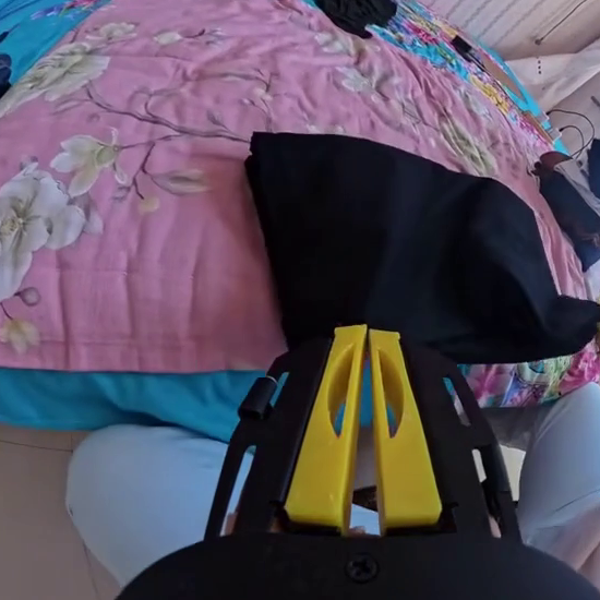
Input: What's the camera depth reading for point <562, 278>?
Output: 486 millimeters
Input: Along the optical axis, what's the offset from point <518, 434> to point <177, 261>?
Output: -235 millimeters
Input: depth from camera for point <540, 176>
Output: 647 millimeters
